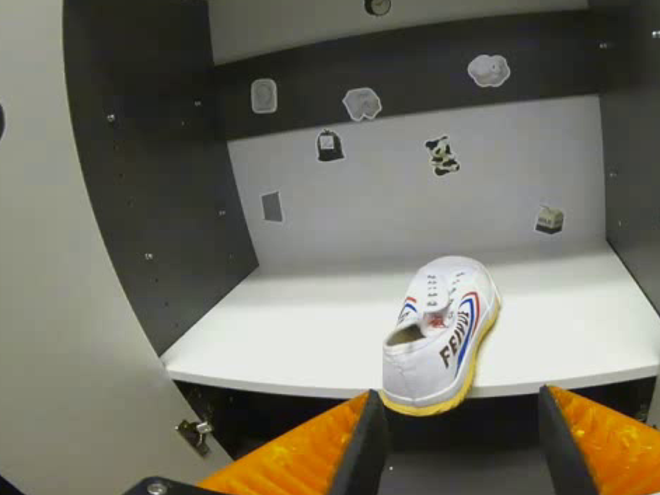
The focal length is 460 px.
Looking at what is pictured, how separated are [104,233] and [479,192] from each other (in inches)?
17.67

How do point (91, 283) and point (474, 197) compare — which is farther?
point (474, 197)

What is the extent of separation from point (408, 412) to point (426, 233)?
13.02 inches

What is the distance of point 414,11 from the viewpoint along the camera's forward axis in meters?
0.466

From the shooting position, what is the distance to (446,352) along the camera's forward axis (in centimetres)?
30.9

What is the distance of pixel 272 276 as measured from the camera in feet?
2.105

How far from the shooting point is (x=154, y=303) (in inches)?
19.11

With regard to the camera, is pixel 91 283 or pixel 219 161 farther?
pixel 219 161

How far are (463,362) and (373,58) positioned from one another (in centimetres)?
41.5

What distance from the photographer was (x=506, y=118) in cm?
48.9

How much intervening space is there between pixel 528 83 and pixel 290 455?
513 mm

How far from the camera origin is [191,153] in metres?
0.553

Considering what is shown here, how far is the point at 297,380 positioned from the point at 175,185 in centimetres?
29.7

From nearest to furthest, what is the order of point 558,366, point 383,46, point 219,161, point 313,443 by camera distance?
point 313,443 → point 558,366 → point 383,46 → point 219,161

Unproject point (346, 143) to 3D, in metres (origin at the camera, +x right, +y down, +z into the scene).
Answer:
(0.019, -0.152, 0.567)

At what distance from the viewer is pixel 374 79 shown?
519 millimetres

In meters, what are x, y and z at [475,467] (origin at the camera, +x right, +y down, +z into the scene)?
(0.153, 0.312, 0.464)

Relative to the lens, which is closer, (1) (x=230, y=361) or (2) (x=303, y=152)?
(1) (x=230, y=361)

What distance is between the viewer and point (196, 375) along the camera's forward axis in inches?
17.55

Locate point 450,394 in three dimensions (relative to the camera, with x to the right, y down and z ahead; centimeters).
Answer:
(8.1, 12.4, 30.2)

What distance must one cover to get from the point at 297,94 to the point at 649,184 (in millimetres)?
443

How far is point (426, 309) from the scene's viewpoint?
0.379 meters

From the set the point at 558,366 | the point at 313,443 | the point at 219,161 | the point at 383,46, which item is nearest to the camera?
the point at 313,443
